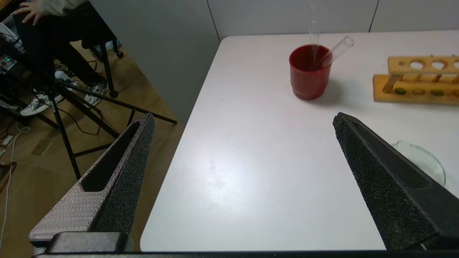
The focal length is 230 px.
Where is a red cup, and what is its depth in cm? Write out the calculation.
Position in the image: (310, 77)
Edges: (309, 44), (312, 99)
Apparent span = sqrt((312 - 309)^2 + (99 - 44)^2) = 55 px
Physical span: about 11.2 cm
Distance from the camera = focal length * physical span / apparent span = 230 * 11.2 / 55 = 46.8 cm
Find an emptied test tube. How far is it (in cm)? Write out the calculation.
Position in the image: (345, 45)
Edges: (322, 64), (352, 38)
Apparent span = sqrt((352 - 322)^2 + (64 - 38)^2) = 40 px
Physical span: about 7.3 cm
Distance from the camera = focal length * physical span / apparent span = 230 * 7.3 / 40 = 42.0 cm
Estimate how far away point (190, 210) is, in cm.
43.9
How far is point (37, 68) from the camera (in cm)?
109.8
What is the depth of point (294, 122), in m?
0.485
